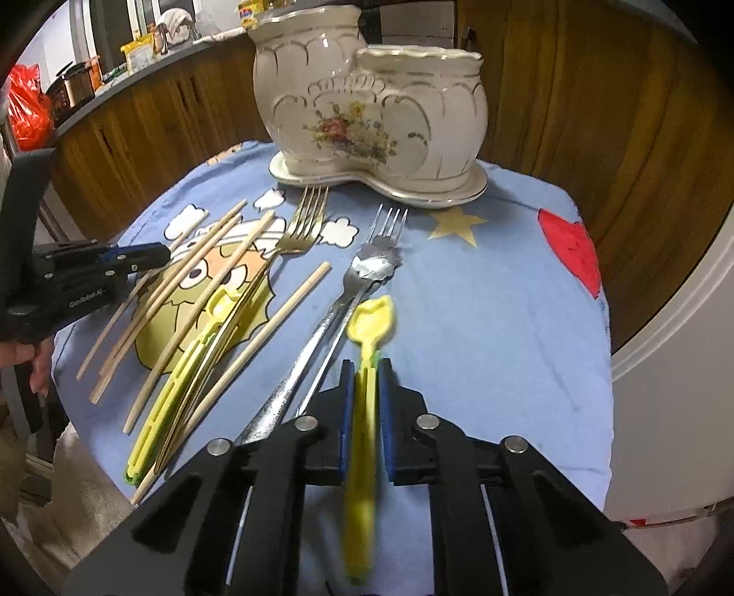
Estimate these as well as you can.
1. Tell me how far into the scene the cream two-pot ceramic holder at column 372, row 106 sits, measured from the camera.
138 mm.
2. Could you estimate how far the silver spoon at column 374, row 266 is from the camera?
165 mm.
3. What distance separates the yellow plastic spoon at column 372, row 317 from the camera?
144 mm.
